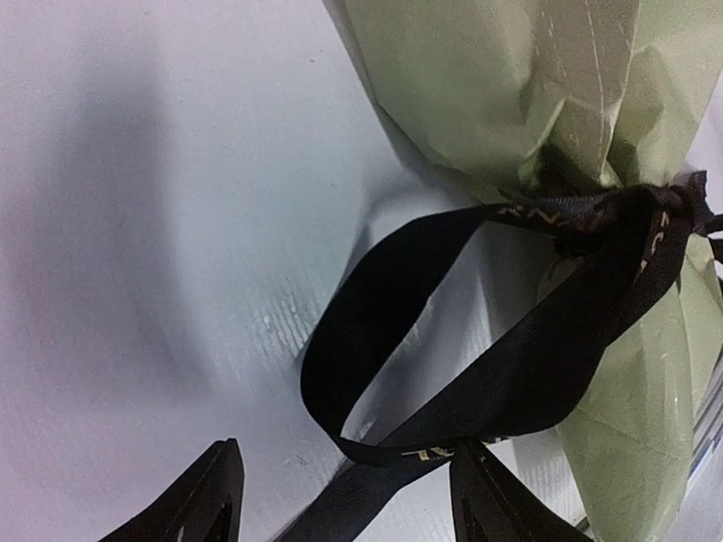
Operator: what depth is point [43, 192] at
Robot: 9.0 cm from the camera.
Operator: Any idea how far point [383, 81] is from point [43, 192]?
Robot: Approximately 11.5 cm.
Operator: How far away does point [234, 372] sit from the point where this was shot?
Robot: Looks like 11.0 cm.
Operator: I'd like to know the distance between point [316, 245] and point [167, 150].
Robot: Around 5.5 cm, point to point.
Operator: What distance is point [383, 81] from the camera at?
Robot: Roughly 11.9 cm from the viewpoint.
Operator: Give me the direct distance from point [312, 119] to point [234, 372].
Robot: Roughly 8.4 cm in a straight line.
Operator: Give me the range from the camera to point [316, 245].
Robot: About 12.0 cm.
